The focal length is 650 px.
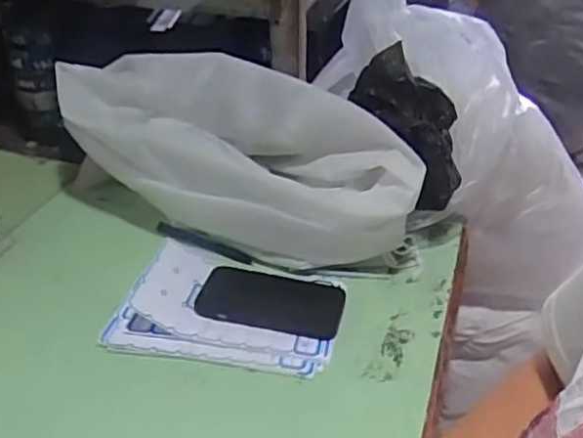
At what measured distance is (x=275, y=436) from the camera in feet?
1.813

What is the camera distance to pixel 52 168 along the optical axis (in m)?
0.918

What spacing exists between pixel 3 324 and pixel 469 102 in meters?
0.586

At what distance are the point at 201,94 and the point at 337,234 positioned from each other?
22.6cm

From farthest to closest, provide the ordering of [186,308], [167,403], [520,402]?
[186,308]
[167,403]
[520,402]

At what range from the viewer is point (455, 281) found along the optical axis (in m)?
0.729

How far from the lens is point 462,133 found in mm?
794

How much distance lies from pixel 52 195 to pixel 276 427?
1.537 feet

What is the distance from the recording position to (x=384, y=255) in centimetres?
72.8

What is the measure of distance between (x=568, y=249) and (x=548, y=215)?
69mm

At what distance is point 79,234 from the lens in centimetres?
78.7

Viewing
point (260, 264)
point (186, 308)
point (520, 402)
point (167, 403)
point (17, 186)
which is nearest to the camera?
point (520, 402)

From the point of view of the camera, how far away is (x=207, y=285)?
0.691m

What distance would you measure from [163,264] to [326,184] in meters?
0.212

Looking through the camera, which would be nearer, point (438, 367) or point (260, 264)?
point (438, 367)

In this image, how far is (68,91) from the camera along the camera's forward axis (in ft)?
2.482

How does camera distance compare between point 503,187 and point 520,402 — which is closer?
point 520,402

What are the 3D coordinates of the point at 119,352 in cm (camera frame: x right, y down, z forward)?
(-16.3, 12.7, 62.8)

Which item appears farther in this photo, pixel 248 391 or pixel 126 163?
pixel 126 163

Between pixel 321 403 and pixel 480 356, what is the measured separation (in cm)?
40.8

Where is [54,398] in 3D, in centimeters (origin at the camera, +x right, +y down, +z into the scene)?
(-21.2, 16.0, 59.2)

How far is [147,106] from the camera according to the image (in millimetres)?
788

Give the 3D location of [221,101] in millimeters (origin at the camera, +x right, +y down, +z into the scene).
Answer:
(-80, -135, 748)
